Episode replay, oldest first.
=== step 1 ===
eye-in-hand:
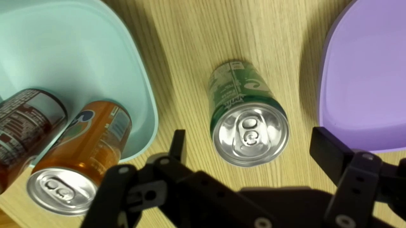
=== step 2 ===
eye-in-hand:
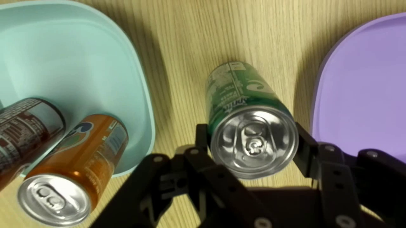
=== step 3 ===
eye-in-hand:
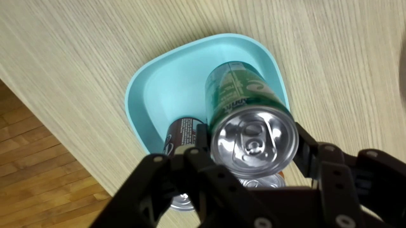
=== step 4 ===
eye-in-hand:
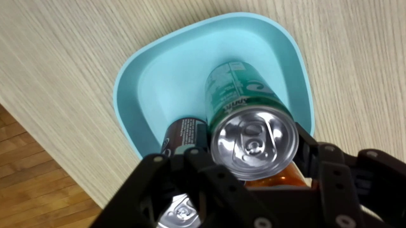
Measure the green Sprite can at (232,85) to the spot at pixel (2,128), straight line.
About 51.1 inches.

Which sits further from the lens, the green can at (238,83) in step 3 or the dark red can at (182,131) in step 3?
The dark red can.

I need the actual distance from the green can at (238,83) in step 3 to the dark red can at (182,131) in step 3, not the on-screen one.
About 5.0 inches.

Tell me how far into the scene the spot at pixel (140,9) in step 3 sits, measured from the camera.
About 9.8 inches.

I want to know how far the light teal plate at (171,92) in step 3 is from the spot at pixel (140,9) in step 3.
About 3.8 inches.

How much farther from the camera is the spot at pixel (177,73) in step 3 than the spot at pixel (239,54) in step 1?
1.6 inches.

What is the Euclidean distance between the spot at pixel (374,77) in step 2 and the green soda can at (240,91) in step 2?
About 7.3 inches.

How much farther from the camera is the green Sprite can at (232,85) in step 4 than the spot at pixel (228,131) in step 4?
About 1.1 inches.

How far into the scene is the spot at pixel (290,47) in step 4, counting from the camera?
About 8.0 inches.

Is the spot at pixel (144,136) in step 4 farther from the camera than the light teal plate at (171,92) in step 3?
No.

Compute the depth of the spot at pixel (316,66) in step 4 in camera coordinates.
About 9.4 inches.

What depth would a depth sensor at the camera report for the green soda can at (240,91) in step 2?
About 6.1 inches.

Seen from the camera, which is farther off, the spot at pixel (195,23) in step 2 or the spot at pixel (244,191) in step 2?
The spot at pixel (195,23) in step 2.

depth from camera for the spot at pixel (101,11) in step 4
About 8.4 inches.

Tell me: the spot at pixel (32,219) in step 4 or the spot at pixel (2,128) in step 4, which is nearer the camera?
The spot at pixel (2,128) in step 4.

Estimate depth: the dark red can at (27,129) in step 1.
About 8.0 inches.

